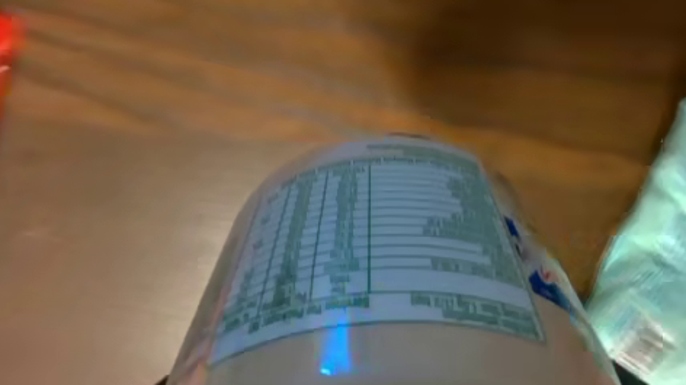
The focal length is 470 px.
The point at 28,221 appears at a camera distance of 8.9 inches.
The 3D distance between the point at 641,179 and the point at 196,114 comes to 7.6 inches.
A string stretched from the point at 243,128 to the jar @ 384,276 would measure 6.2 inches.
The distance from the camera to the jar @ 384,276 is 2.5 inches.
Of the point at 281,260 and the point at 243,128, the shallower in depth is the point at 281,260.
